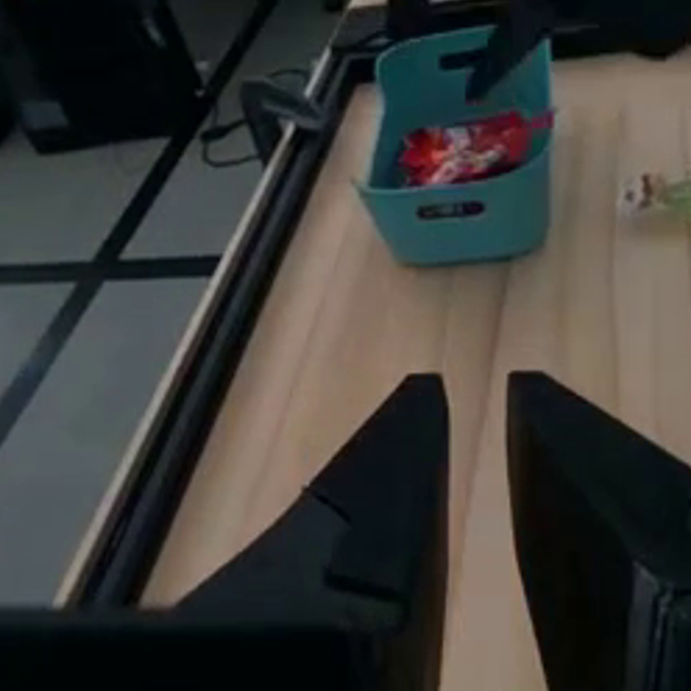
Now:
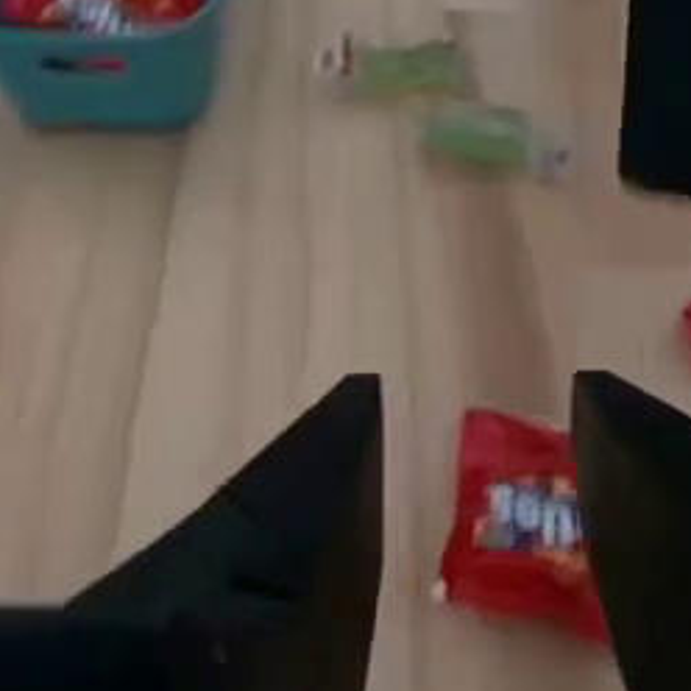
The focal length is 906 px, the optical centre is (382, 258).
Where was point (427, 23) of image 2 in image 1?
out of view
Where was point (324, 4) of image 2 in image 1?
[626, 154]
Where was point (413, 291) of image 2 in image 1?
out of view
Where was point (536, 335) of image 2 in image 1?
out of view
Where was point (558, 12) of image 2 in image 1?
out of view
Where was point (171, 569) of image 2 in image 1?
on the gripper
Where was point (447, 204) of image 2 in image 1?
out of view
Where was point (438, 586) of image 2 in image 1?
out of view
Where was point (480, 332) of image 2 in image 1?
out of view
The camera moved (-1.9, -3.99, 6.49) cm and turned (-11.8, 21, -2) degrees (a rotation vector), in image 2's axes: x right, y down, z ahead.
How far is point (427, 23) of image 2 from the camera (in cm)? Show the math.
Same point in image 1: out of view, so can't triangulate
Estimated depth ≈ 43.1 cm
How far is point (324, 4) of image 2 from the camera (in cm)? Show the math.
Same point in image 1: (626, 154)
Lens distortion: small
With the camera's turn undone = (626, 154) rotated by (11.8, -21, 2) degrees = (297, -35)
Shift in y = -35 - 4 = -39 px
Pixels from centre = -35 - 258 = -293 px
Depth = (focal length · move down - pixels from centre · move ahead) / shift = (906 · (-3.99) - (-293) · 6.49) / (-39) = (-3614.94 - (-1901.57)) / (-39) = -1713.37 / (-39) = 43.9 cm
